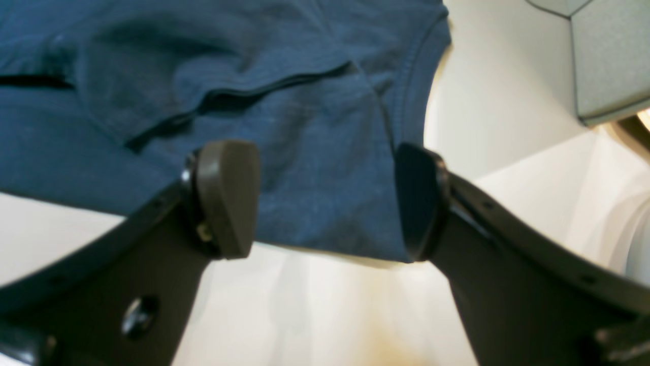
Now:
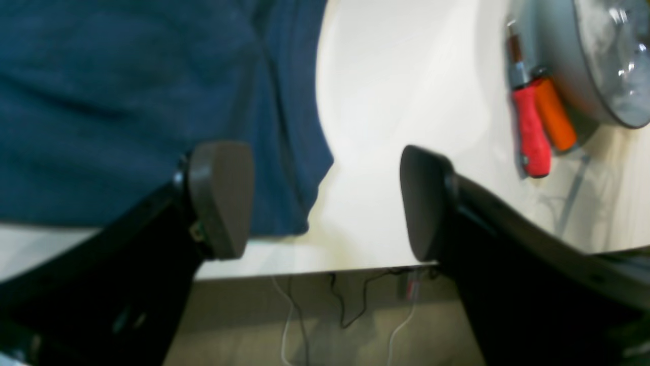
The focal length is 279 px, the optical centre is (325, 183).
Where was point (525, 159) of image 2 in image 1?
out of view
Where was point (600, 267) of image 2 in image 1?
on the gripper
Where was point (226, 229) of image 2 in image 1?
on the gripper
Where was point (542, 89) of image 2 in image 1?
out of view
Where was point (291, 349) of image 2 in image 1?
out of view
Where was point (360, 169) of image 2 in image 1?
out of view
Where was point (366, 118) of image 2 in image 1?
out of view
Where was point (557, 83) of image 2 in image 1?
out of view
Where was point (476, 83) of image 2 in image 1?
out of view
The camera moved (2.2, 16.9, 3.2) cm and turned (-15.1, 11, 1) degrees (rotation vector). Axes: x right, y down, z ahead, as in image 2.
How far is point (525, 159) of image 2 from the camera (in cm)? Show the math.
In image 1: out of view, so can't triangulate
Depth ≈ 25.8 cm
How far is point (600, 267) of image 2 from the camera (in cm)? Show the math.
In image 1: it moves with the camera, so can't triangulate
Depth ≈ 5.2 cm
